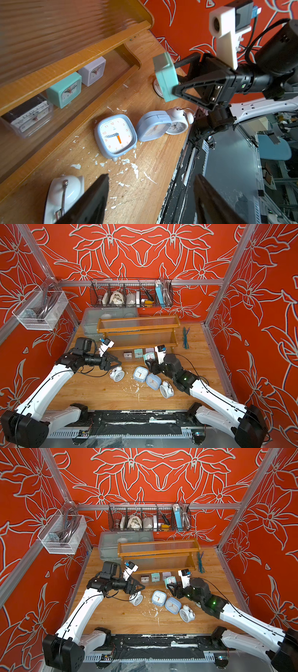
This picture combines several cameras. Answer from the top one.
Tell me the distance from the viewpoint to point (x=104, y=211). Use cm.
The camera is 9.1 centimeters from point (x=104, y=211).

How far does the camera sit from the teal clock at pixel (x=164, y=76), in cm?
20.2 centimeters.

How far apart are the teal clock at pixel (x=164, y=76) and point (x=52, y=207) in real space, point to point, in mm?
Roughly 227 millimeters in a straight line.

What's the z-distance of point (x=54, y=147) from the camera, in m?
0.239 meters, roughly.

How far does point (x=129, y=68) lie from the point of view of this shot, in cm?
Roughly 45.8 centimeters from the viewpoint.

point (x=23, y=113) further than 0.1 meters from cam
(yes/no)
Yes.

